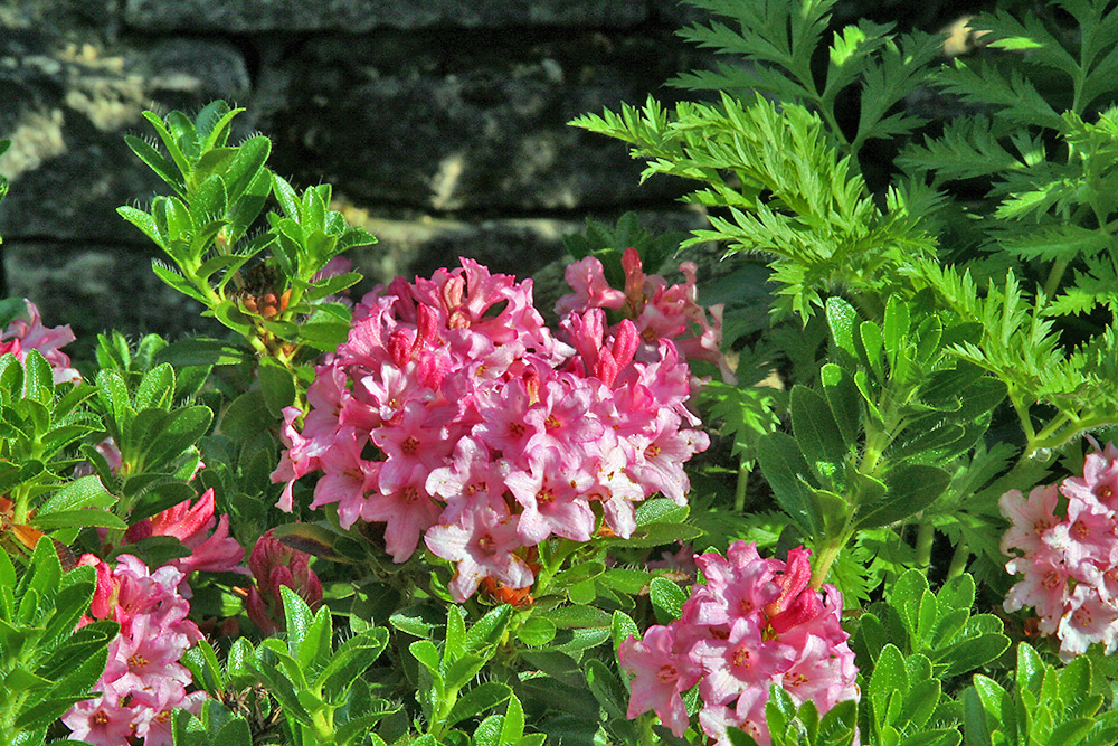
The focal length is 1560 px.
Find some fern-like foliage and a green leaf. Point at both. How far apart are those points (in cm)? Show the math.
Fern-like foliage: at (777, 191), depth ~ 37.7 cm
Green leaf: at (818, 435), depth ~ 34.8 cm
Gap in the image plane ~ 5.8 cm
Depth gap = 37.7 - 34.8 = 2.9 cm
Total distance = sqrt(gap in the image plane**2 + depth gap**2) = sqrt(5.8**2 + 2.9**2) = 6.5 cm
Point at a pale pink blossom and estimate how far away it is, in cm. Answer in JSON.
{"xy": [659, 677], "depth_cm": 31.5}
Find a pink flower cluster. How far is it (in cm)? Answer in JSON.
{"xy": [490, 423], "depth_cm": 32.5}
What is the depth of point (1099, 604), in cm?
36.0
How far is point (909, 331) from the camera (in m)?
0.343
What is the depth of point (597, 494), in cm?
32.5
